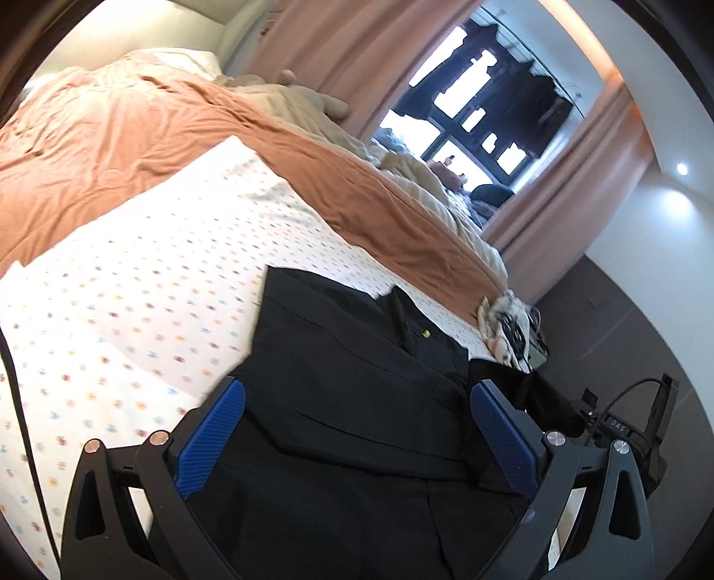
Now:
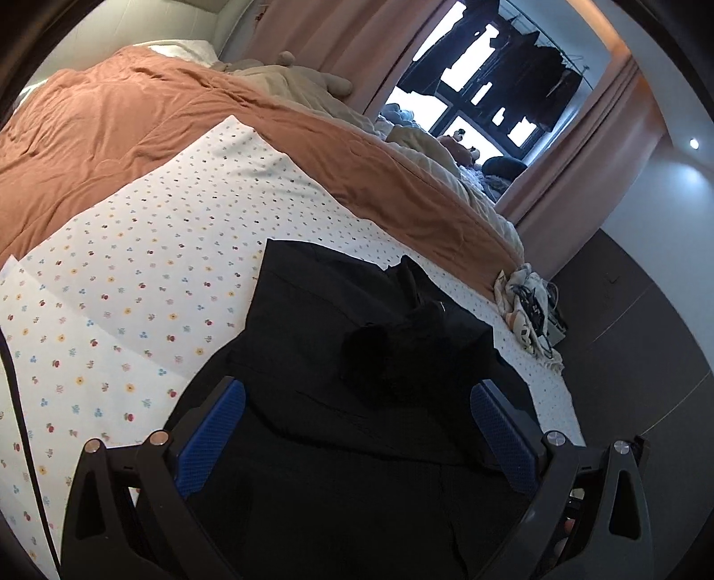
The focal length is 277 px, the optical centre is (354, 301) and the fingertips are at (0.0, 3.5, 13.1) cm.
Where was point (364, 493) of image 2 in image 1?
[356, 502]
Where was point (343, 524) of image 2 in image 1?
[338, 528]
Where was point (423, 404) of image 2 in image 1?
[409, 424]
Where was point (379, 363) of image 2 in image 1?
[369, 386]
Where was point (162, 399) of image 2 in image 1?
[171, 416]
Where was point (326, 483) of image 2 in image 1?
[321, 492]
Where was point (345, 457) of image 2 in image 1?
[338, 469]
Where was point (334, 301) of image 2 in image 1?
[328, 328]
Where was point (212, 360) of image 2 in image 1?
[217, 381]
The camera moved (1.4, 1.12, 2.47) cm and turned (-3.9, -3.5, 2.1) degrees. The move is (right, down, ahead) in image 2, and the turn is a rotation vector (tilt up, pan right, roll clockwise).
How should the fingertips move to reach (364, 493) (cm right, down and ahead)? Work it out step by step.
Match in image 1: (356, 502)
Lens distortion: too large to triangulate
Estimated depth ≈ 18.8 cm
Right of the camera ≈ 0.8 cm
Down from the camera ≈ 15.8 cm
From the fingertips = (right, down, depth) - fingertips = (0.8, 15.8, 18.8) - (0.0, 3.5, 13.1) = (0.8, 12.3, 5.7) cm
Would the fingertips close on that exact spot? no
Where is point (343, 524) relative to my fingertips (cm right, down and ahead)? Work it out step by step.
Match in image 1: (338, 528)
Lens distortion: too large to triangulate
Estimated depth ≈ 15.5 cm
Right of the camera ≈ -0.8 cm
Down from the camera ≈ 16.4 cm
From the fingertips = (right, down, depth) - fingertips = (-0.8, 16.4, 15.5) - (0.0, 3.5, 13.1) = (-0.8, 12.9, 2.4) cm
Would the fingertips close on that exact spot? no
